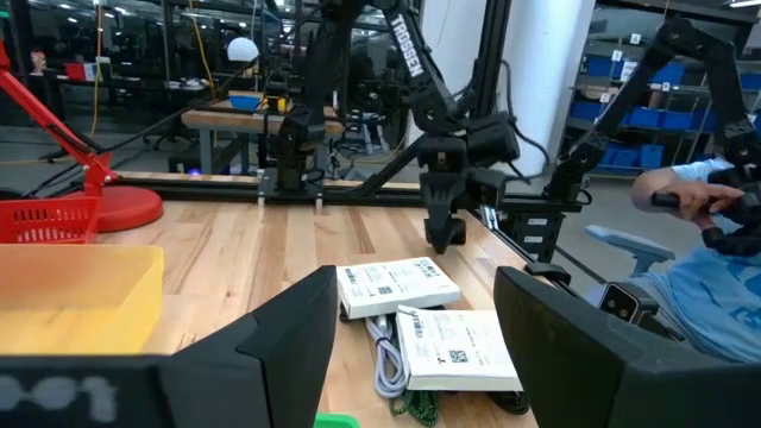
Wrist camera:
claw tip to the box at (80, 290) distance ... 16 inches.
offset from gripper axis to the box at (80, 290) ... 12 inches to the left / 6 inches down.
